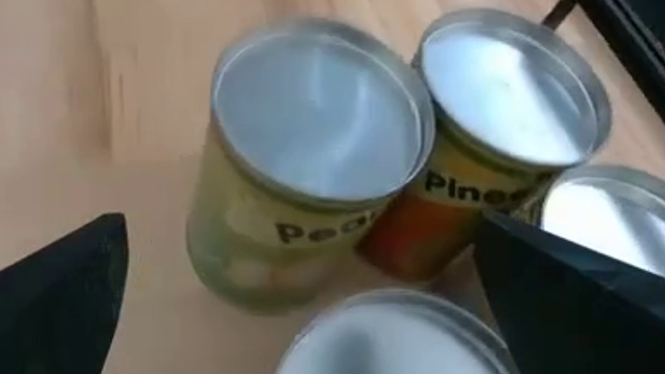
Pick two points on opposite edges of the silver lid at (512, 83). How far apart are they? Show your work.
Real size: about 6.7 cm
Endpoints: (429, 28), (602, 144)
Size in the image = sqrt((602 - 429)^2 + (144 - 28)^2) = 208 px
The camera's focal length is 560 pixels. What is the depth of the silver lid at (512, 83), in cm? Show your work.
Depth = focal length * real size / size in the image = 560 * 6.7 / 208 = 18.0 cm
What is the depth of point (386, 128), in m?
0.168
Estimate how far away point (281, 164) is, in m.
0.153
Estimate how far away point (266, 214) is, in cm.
16.5
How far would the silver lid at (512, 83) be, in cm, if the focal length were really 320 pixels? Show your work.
Depth = focal length * real size / size in the image = 320 * 6.7 / 208 = 10.3 cm
